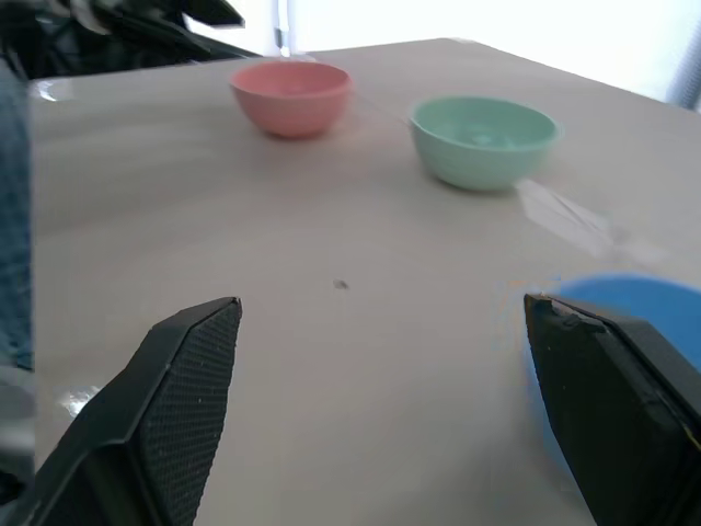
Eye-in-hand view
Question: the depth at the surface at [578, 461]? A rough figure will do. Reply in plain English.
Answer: Seen from the camera, the surface at [578, 461] lies at a depth of 8 cm.

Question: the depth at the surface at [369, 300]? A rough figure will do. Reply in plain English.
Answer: Seen from the camera, the surface at [369, 300] lies at a depth of 28 cm.

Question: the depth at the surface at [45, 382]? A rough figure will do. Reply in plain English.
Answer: Seen from the camera, the surface at [45, 382] lies at a depth of 23 cm.

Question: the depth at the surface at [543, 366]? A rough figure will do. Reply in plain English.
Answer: Seen from the camera, the surface at [543, 366] lies at a depth of 9 cm.

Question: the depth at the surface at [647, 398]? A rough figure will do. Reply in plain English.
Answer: Seen from the camera, the surface at [647, 398] lies at a depth of 6 cm.

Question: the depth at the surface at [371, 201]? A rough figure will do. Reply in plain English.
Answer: Seen from the camera, the surface at [371, 201] lies at a depth of 38 cm.

